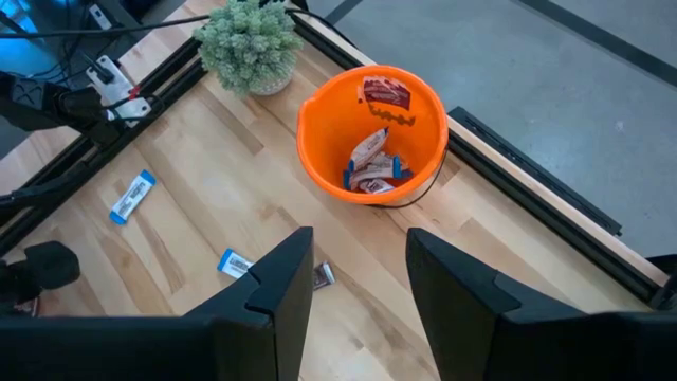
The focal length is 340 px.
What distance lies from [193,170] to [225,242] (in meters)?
0.14

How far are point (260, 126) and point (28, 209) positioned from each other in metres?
0.44

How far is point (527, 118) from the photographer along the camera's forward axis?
1.36m

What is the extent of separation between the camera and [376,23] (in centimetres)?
166.6

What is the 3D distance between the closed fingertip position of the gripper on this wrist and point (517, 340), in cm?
5.9

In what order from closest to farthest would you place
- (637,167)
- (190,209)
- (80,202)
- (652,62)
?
(190,209), (80,202), (637,167), (652,62)

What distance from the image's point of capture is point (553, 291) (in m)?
0.42

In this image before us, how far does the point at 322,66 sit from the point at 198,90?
0.23 meters

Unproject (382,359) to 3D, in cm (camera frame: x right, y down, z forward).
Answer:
(5.8, 21.6, 43.3)

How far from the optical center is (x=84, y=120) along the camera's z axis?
535mm

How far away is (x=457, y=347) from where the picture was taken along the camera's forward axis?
0.07m

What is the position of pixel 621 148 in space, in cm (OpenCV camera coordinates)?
(105.3, -14.4, 125.8)

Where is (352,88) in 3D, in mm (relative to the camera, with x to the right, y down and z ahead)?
(21, -125, 434)

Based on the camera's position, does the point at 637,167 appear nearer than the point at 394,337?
No

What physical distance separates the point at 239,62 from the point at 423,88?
27.6cm

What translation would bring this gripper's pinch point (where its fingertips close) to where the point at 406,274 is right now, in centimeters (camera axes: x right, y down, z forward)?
(8.3, 9.7, 35.1)

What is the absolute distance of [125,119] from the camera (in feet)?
1.99

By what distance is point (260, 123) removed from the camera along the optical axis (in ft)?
1.91

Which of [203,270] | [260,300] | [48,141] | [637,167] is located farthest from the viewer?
[637,167]

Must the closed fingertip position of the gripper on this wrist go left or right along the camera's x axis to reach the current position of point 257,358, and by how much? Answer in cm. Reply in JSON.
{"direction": "left", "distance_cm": 2.3}

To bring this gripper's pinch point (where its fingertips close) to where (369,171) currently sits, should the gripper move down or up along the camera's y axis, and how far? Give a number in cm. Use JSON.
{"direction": "up", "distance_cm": 4.0}

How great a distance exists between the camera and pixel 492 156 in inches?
18.65

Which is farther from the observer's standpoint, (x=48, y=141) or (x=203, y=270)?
(x=48, y=141)

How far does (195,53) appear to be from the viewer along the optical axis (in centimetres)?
66.2

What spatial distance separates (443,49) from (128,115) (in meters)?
1.36

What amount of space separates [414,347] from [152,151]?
52.9 centimetres

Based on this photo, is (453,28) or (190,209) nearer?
(190,209)
